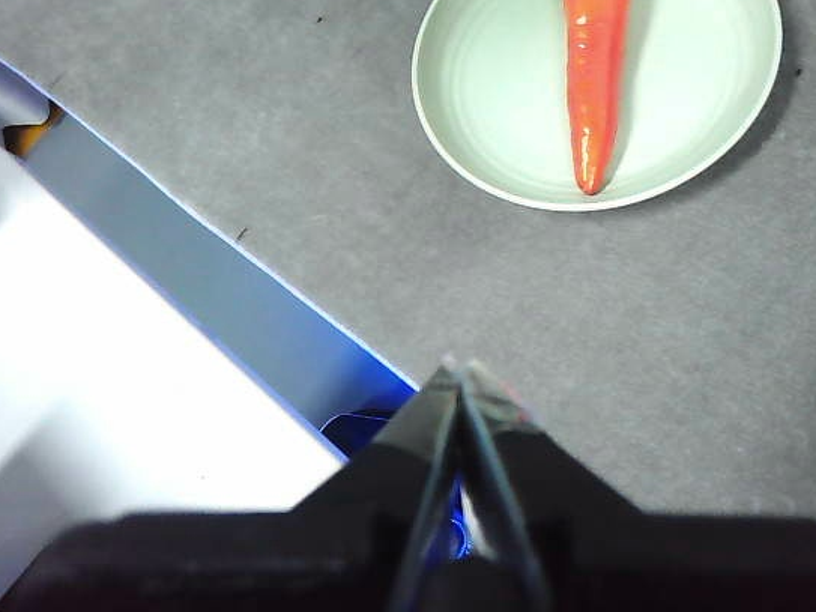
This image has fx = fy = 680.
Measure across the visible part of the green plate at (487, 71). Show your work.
Actual span ≈ 19.6 cm
Opposite edges: (414, 95), (781, 31)
Span in pixels = √((781 - 414)² + (95 - 31)²) = 373 px
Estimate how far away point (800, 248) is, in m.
0.330
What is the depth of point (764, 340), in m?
0.319
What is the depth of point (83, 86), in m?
0.493
